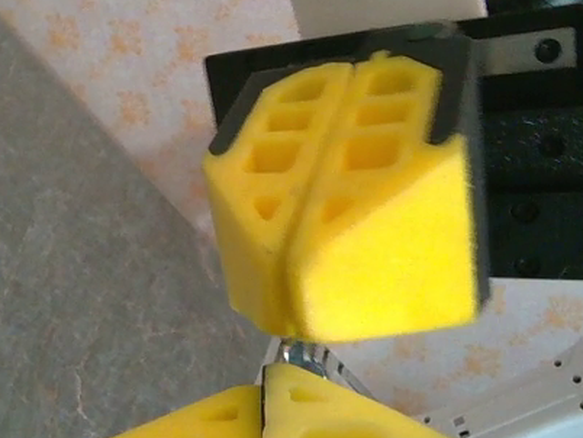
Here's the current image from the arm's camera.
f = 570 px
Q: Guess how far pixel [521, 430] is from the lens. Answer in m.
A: 0.424 meters.
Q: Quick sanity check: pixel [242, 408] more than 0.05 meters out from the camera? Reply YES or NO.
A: YES
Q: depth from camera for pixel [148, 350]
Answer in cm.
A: Around 55.6 centimeters.
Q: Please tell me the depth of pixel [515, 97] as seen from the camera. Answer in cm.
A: It's about 14.7 centimeters away.
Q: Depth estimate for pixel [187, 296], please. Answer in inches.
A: Its depth is about 25.9 inches.
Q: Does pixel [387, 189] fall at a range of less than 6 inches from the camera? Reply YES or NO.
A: YES
